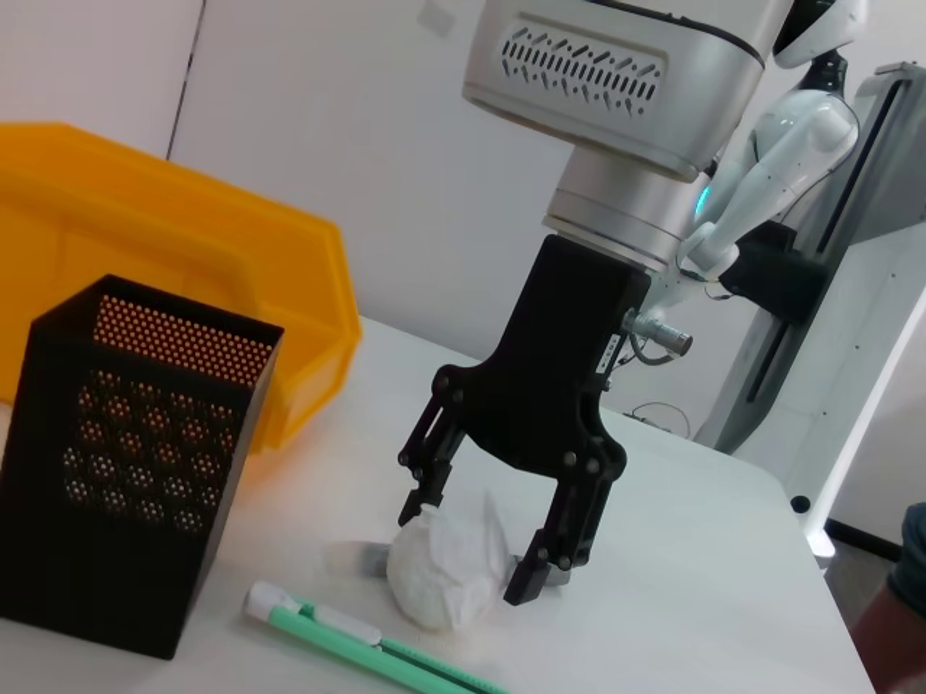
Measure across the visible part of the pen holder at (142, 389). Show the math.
Physical span ≈ 12.8 cm
Opposite edges: (66, 632), (168, 293)
Apparent span = √((168 − 66)² + (632 − 293)²) = 354 px
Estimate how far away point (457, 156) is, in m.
0.771
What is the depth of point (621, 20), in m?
0.296
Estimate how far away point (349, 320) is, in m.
0.528
